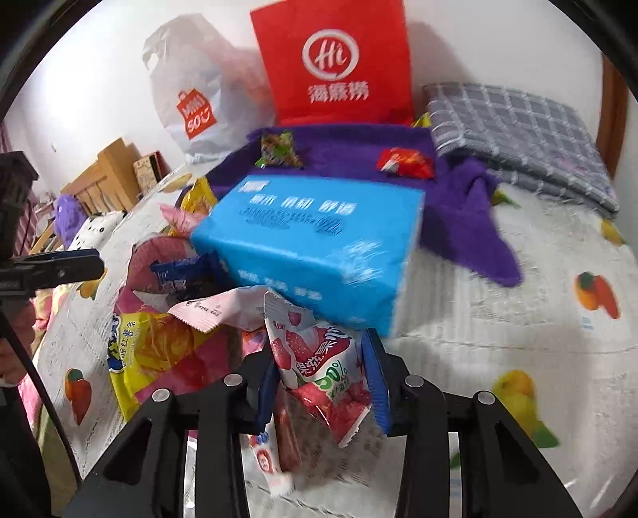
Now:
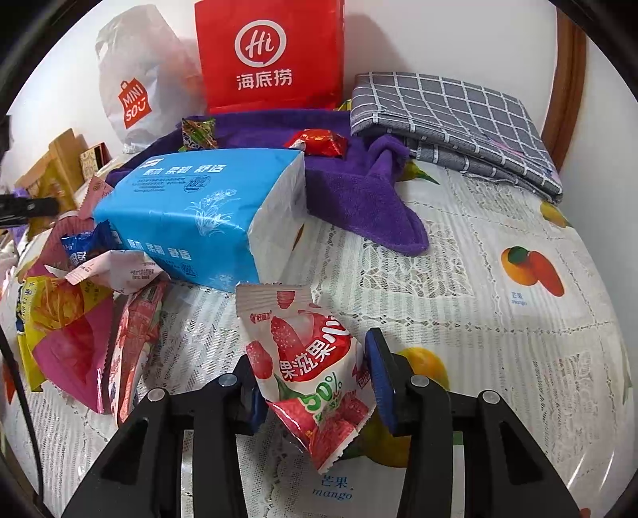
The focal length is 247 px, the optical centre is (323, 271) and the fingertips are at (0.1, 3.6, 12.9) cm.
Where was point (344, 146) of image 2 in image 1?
[432, 168]
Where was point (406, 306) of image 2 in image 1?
[508, 334]
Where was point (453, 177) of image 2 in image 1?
[529, 199]
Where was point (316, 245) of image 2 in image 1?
[430, 277]
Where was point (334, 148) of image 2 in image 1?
[425, 170]
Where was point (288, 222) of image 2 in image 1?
[412, 261]
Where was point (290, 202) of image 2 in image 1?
[415, 243]
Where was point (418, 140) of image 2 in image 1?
[497, 162]
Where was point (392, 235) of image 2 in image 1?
[494, 268]
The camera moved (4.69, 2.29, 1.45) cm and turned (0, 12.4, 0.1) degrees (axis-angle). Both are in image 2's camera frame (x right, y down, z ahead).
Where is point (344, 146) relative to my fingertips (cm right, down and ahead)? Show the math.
In image 1: (432, 168)
Lens distortion: too large to triangulate
Depth by eye ~ 26.5 cm
Right of the camera ~ 2.5 cm
Down from the camera ~ -14.8 cm
Offset = (right, down, depth) - fingertips = (2.5, -14.8, 26.5) - (0.1, 3.6, 12.9) = (2.4, -18.4, 13.6) cm
Would the fingertips close on that exact spot? no
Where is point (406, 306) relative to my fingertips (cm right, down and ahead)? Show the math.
In image 1: (508, 334)
Lens distortion: too large to triangulate
Depth by eye ~ 14.0 cm
Right of the camera ~ 4.9 cm
Down from the camera ~ 2.1 cm
Offset = (right, down, depth) - fingertips = (4.9, 2.1, 14.0) - (0.1, 3.6, 12.9) = (4.8, -1.5, 1.1) cm
Would the fingertips close on that exact spot? maybe
